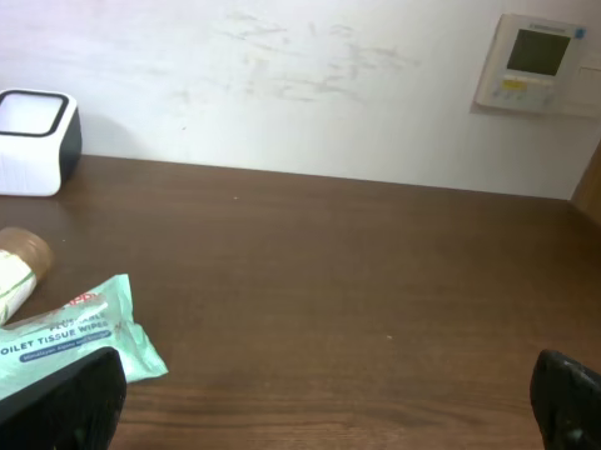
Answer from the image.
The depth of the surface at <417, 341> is 0.351 m.
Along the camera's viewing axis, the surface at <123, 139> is 0.598 m out.
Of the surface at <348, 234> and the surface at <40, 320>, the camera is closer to the surface at <40, 320>.
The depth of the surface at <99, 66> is 0.550 m.
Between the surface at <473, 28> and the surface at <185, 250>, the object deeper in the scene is the surface at <473, 28>.
